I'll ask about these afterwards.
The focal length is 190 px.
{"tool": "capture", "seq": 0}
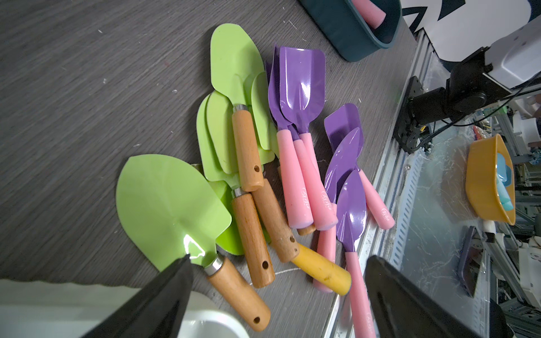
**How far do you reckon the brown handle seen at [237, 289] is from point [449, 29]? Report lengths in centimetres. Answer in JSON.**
{"result_cm": 80.6}

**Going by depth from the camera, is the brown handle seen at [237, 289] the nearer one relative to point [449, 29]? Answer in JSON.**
{"result": true}

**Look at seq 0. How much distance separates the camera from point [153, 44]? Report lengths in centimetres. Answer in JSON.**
{"result_cm": 18.3}

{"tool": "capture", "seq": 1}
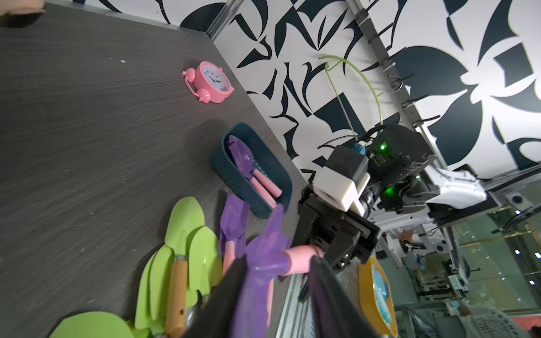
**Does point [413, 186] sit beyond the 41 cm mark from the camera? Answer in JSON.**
{"result": false}

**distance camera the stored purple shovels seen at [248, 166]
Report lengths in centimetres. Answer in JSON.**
{"result_cm": 52.8}

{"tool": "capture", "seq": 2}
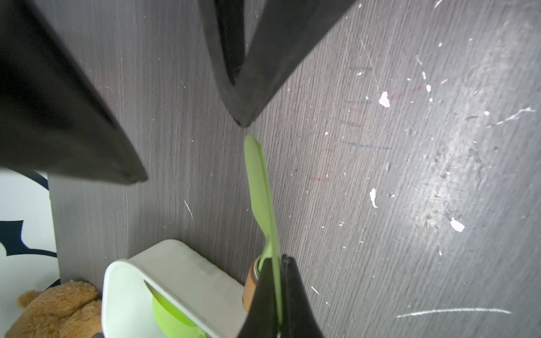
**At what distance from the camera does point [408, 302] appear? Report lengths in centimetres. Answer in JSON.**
{"result_cm": 16.5}

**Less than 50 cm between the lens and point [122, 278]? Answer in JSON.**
{"result": true}

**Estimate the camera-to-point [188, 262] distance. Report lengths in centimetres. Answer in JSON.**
{"result_cm": 22.5}

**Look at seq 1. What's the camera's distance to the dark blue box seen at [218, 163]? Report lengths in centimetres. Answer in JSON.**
{"result_cm": 42.2}

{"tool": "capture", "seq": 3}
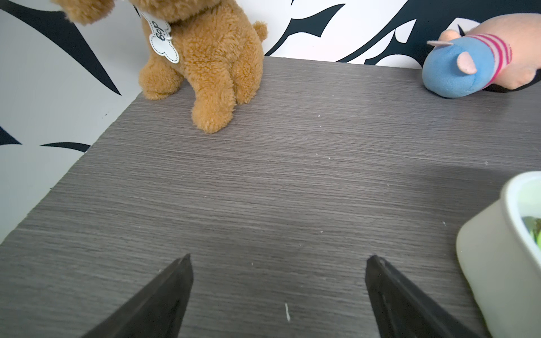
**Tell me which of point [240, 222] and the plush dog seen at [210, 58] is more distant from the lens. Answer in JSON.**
{"result": "plush dog seen at [210, 58]"}

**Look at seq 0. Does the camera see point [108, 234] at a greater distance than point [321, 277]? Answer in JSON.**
{"result": false}

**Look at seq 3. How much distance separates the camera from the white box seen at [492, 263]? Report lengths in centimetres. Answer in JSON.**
{"result_cm": 12.7}

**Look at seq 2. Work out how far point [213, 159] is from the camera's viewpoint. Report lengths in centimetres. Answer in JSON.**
{"result_cm": 21.1}

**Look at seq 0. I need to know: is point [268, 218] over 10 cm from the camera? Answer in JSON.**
{"result": true}

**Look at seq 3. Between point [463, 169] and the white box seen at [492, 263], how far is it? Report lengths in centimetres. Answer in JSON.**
{"result_cm": 12.2}

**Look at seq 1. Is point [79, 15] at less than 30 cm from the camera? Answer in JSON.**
{"result": false}

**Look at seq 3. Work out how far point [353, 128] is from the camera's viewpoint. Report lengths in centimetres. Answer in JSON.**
{"result_cm": 25.0}

